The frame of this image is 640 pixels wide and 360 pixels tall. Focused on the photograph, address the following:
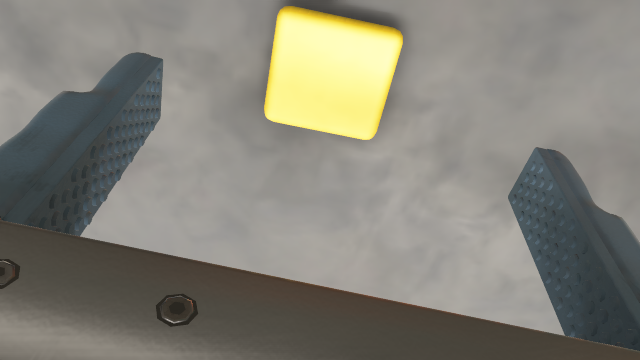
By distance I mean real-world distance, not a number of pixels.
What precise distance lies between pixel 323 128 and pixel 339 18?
47 millimetres

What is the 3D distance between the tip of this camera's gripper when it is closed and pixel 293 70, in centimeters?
6.0

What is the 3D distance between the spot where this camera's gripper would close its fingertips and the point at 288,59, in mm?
61

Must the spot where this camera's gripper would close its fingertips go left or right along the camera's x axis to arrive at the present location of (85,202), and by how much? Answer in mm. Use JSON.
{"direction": "left", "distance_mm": 57}

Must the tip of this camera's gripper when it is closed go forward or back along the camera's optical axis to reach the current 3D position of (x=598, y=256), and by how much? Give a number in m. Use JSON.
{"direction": "back", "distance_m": 0.040}

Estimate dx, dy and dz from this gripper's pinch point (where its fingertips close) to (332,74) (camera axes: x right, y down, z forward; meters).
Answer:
(-0.003, -0.028, 0.049)

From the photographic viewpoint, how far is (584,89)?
0.685 feet

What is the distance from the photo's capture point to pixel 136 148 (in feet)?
0.44

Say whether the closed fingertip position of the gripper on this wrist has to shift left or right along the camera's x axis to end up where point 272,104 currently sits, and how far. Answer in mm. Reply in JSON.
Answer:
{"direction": "left", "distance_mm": 28}

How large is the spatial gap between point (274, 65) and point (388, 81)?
0.05m

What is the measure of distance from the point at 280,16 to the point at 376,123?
0.06 meters

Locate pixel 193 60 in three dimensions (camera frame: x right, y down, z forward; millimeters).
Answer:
(-53, -50, 212)

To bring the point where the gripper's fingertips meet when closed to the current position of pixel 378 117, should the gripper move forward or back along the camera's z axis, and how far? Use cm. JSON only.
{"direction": "forward", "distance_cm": 6.1}

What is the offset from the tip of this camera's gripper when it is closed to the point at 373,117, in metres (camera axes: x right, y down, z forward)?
(0.014, -0.012, 0.059)

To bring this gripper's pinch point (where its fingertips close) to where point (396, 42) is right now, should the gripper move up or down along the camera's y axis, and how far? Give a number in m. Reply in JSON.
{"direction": "up", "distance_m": 0.038}

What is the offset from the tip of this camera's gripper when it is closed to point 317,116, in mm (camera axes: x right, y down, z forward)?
(-9, -12, 60)

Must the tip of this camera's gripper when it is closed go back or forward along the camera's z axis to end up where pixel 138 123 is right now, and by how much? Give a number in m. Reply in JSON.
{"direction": "back", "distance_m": 0.021}

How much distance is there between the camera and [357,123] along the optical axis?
0.21 meters

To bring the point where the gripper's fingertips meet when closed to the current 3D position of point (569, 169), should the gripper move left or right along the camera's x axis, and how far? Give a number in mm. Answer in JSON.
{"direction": "right", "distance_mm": 62}

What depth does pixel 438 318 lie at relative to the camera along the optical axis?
0.07 m
